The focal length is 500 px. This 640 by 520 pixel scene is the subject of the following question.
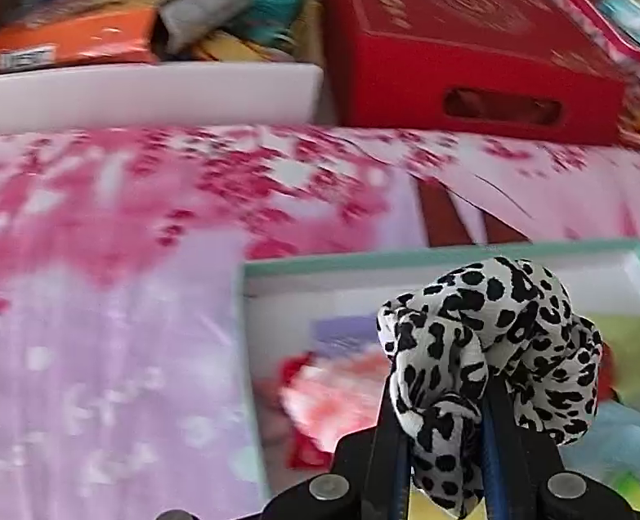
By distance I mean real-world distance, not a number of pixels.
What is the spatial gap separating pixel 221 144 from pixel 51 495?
267 mm

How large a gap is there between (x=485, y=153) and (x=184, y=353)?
0.291 metres

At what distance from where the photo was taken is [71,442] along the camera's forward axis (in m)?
0.225

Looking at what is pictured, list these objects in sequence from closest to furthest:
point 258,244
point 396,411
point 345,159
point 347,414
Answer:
point 396,411
point 347,414
point 258,244
point 345,159

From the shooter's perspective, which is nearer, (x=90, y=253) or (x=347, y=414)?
(x=347, y=414)

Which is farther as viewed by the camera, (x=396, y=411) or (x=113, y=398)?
(x=113, y=398)

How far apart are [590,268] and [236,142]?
28.4 centimetres

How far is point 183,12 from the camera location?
14.27 inches

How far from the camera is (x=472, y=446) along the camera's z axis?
0.309ft

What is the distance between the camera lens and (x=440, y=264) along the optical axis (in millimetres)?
300

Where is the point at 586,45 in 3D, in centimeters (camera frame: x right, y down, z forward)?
(32.2, -27.7, 52.8)

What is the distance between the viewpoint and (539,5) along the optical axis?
58.7cm

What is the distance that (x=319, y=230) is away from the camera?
33.1 cm

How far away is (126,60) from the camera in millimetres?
358

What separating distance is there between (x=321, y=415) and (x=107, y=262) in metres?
0.172

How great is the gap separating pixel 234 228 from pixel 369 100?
213mm

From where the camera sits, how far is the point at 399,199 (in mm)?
357

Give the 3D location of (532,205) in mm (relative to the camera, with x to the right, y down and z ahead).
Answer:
(166, -44, 370)

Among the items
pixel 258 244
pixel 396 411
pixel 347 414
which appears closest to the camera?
pixel 396 411

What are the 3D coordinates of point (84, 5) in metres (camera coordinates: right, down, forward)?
(-0.237, -0.233, 0.396)

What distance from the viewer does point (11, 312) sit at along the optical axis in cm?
26.2

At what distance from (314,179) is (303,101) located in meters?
0.089

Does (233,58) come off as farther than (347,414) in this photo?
Yes
